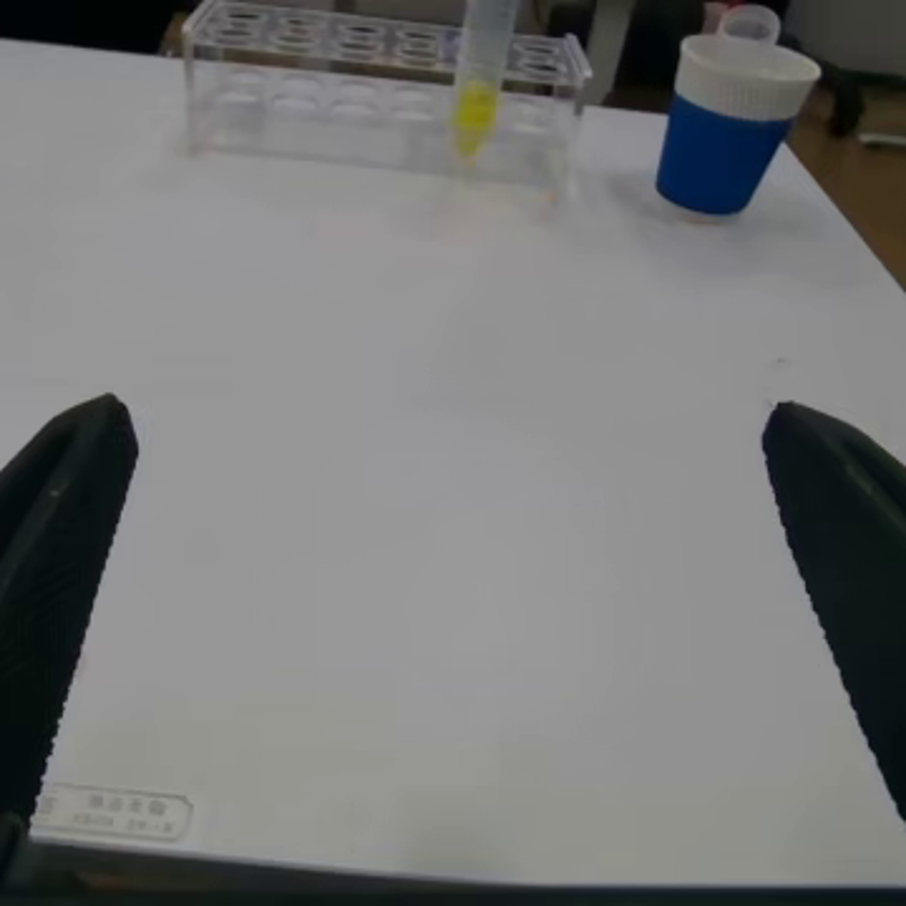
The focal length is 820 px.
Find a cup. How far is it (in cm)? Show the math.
Position in the image: (743, 79)
Endpoints: (675, 81), (781, 139)
Size in the image = √((781 − 675)² + (139 − 81)²) = 121 px
Real size ≈ 6.9 cm
Depth = focal length × real size / size in the image = 820 × 6.9 / 121 = 46.8 cm
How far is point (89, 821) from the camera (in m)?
0.213
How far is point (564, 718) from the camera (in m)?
0.249
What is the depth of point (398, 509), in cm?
30.6
